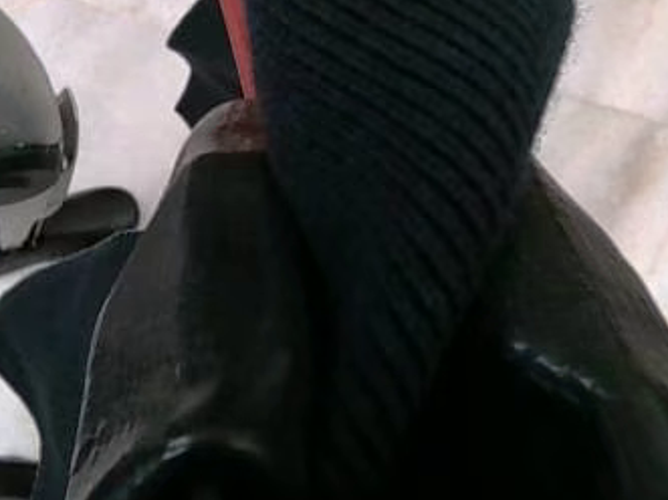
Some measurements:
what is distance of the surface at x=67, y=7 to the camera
92.7 centimetres

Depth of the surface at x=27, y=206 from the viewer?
52.6 centimetres

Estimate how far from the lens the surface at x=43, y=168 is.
48.6 centimetres

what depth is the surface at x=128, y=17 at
93.1 centimetres

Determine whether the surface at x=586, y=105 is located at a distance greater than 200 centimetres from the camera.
No

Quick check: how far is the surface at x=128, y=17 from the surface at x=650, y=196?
64.0 centimetres

